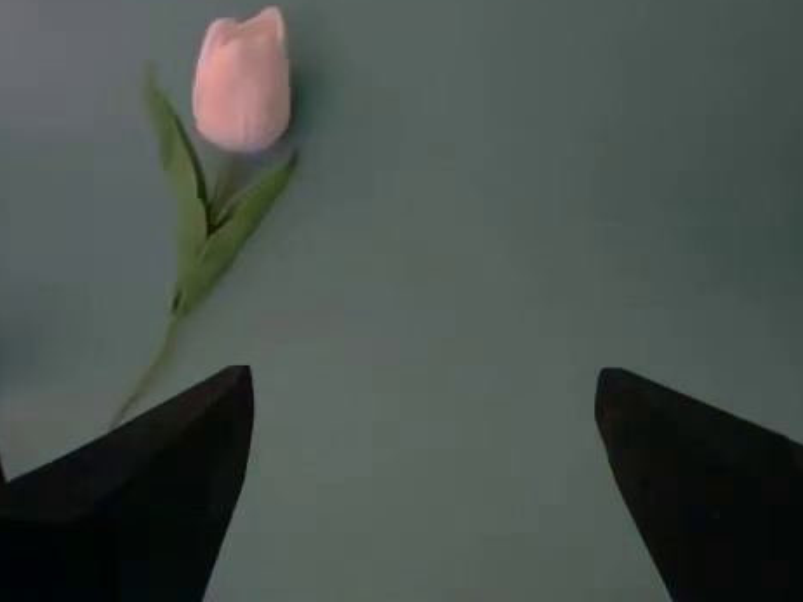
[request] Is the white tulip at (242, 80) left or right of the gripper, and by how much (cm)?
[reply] left 5.4 cm
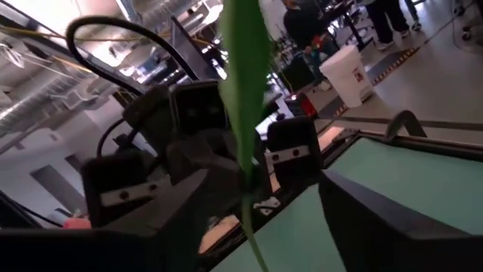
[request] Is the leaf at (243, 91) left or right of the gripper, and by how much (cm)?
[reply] left 1.1 cm
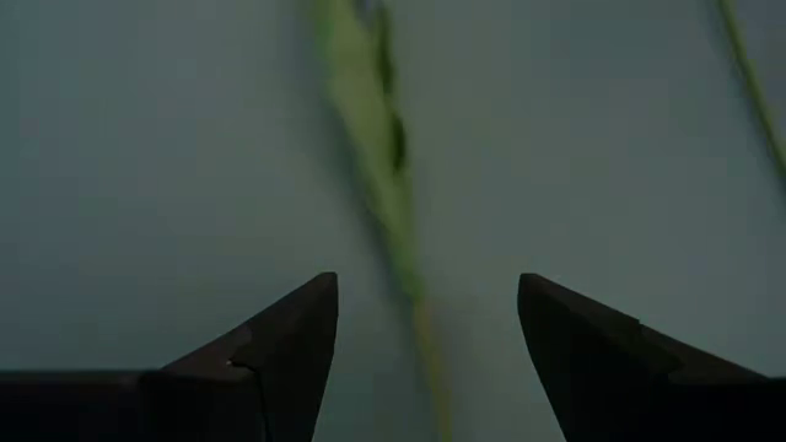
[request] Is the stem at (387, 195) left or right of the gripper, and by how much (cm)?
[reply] left 1.3 cm
